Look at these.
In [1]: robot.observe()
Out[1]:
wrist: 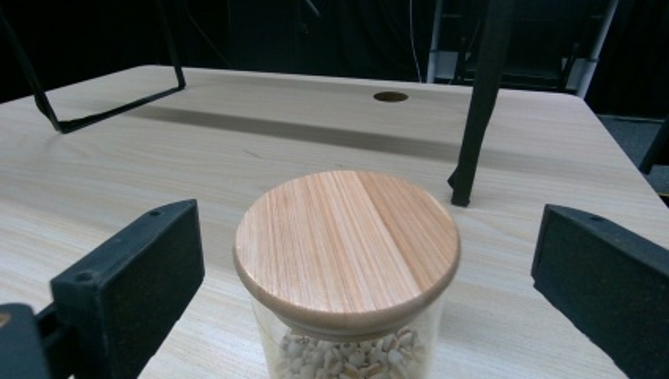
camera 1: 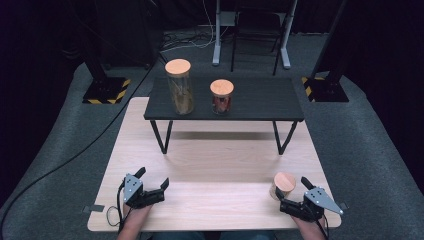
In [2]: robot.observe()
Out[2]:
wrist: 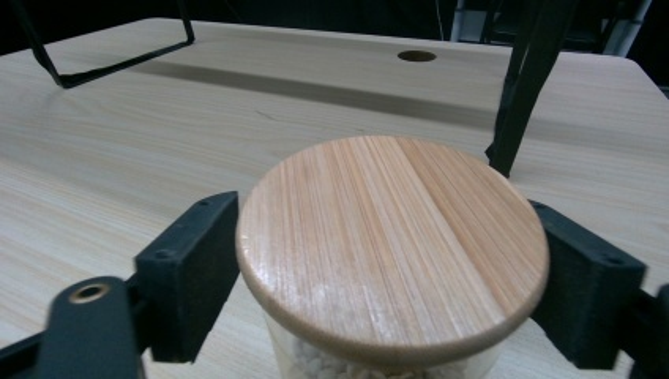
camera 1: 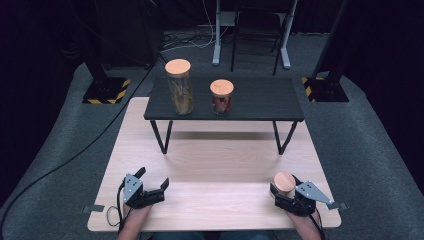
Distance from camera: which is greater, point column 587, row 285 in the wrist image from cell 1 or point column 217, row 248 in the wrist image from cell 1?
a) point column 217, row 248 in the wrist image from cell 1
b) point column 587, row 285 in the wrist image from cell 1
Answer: a
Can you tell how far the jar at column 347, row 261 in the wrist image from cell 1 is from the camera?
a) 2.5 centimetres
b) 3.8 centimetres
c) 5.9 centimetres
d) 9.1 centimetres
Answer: d
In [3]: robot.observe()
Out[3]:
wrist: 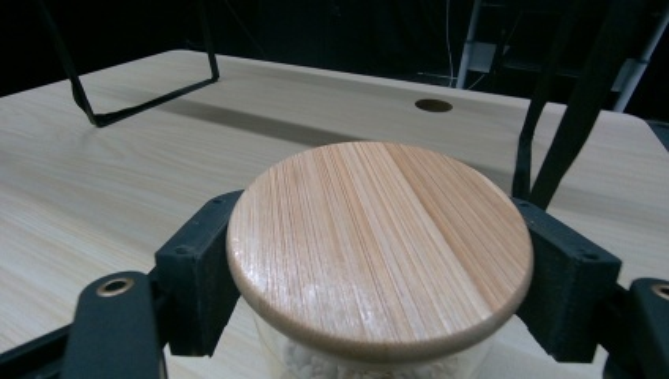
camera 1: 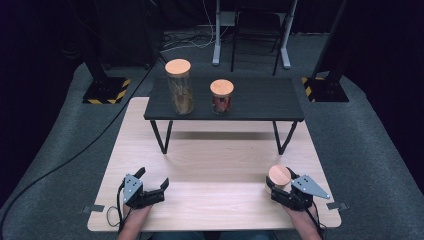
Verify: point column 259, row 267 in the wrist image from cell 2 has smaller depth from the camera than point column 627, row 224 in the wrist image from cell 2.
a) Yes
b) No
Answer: a
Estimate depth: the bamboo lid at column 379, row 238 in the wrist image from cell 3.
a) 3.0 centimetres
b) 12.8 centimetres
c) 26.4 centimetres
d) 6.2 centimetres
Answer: d
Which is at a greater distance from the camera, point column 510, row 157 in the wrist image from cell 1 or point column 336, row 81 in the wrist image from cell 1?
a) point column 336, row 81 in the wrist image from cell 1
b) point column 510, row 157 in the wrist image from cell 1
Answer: a
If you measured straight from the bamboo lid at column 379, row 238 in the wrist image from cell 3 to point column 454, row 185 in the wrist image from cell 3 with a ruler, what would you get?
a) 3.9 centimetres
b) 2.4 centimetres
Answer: b
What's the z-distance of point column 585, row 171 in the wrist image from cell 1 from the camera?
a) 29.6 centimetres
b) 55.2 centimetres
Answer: a
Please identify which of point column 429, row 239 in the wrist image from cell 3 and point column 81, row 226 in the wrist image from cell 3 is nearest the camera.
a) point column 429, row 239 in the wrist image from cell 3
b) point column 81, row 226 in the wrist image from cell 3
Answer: a
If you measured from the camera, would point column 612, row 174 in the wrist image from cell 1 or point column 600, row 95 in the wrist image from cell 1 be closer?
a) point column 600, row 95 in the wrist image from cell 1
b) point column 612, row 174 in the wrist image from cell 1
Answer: b
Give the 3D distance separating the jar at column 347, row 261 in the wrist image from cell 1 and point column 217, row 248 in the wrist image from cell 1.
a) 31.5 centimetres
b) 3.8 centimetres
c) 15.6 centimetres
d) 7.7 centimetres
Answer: c
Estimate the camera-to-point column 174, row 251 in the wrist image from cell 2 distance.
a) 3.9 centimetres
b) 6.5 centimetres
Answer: b
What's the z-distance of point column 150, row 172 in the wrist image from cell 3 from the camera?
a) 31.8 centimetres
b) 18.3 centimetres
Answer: a
